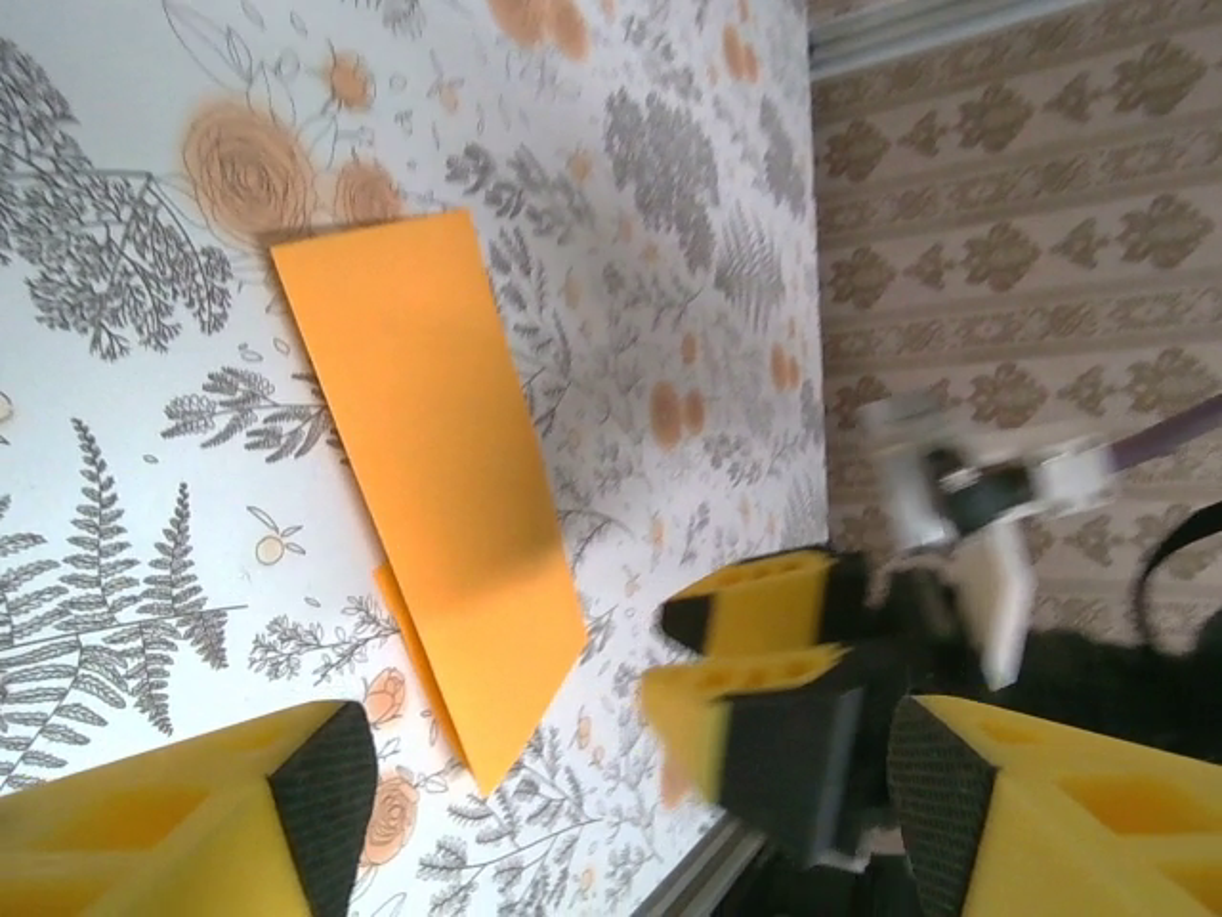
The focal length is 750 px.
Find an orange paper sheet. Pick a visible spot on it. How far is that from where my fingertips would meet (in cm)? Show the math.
Where the fingertips would meet: at (631, 732), depth ≈ 9.4 cm
Orange paper sheet: at (392, 304), depth ≈ 24.8 cm
Forward = object depth - fingertip depth = 24.8 - 9.4 = 15.4 cm
Right of the fingertips ≈ -7.7 cm
Down from the fingertips ≈ -8.6 cm
Straight-line distance = sqrt(forward^2 + right^2 + down^2) = sqrt(15.4^2 + (-7.7)^2 + (-8.6)^2) = 19.2 cm
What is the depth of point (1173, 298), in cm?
66.2
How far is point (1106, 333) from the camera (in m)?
0.688
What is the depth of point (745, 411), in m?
0.542
